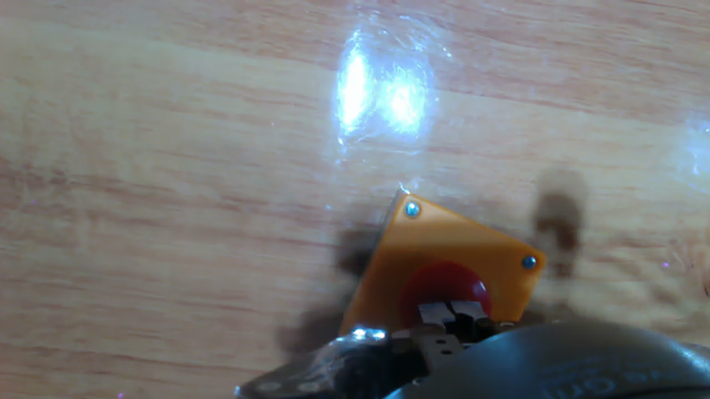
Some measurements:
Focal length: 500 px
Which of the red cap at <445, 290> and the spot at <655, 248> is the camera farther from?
the spot at <655, 248>
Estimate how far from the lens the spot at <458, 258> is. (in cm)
22.8 cm
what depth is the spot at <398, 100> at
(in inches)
11.3 in
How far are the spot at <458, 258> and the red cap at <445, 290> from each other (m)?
0.037 m
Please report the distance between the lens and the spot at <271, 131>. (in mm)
289 mm
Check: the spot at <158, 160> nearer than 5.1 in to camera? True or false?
false
